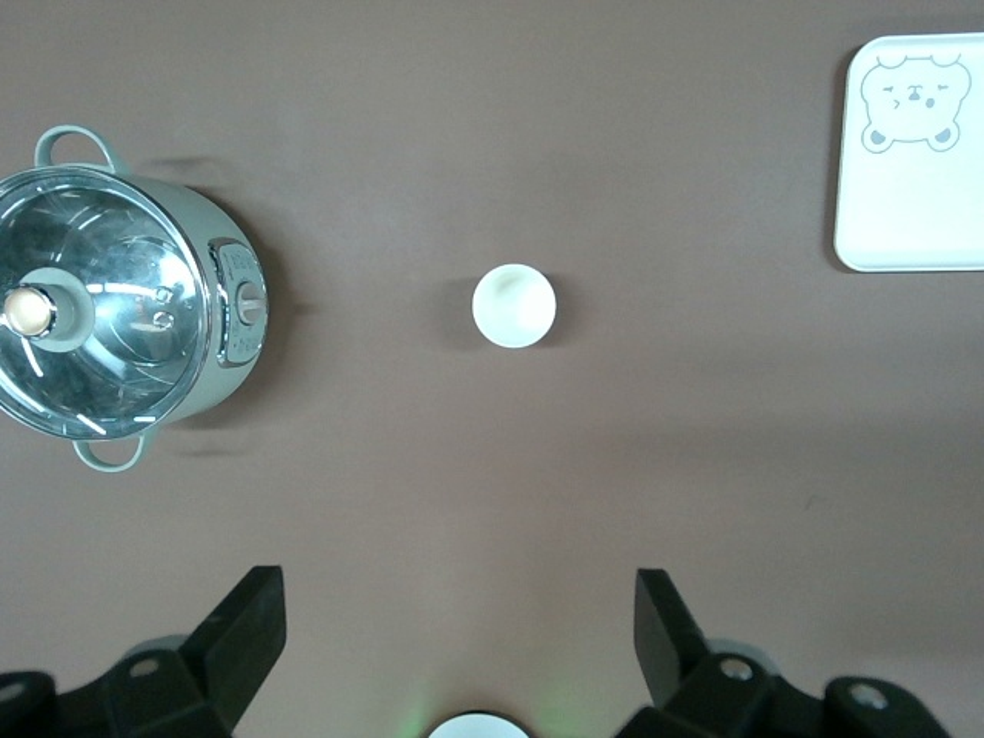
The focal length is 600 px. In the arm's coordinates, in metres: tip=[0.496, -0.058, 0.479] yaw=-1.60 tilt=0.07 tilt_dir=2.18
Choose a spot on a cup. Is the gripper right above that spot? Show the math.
Cup: pixel (514, 300)
Spot straight below the gripper: (512, 375)
Gap right in the picture ≈ 0.005 m
Gap up in the picture ≈ 0.080 m
Picture right, in the arm's axes = (cos(yaw), sin(yaw)) = (cos(-1.60), sin(-1.60)) = (-0.029, -1.000)
Picture up, in the arm's axes = (-sin(yaw), cos(yaw)) = (1.000, -0.029)
Move = gap right × picture right + gap up × picture up = 0.005 × (-0.029, -1.000) + 0.080 × (1.000, -0.029) = (0.080, -0.007) m
Target = tip + move = (0.496, -0.058) + (0.080, -0.007) = (0.576, -0.065) m
Distance to move = √(0.080² + (-0.007)²) = 0.080 m
Lined up (within 0.02 m)? 0.080 ≥ 0.02, so no
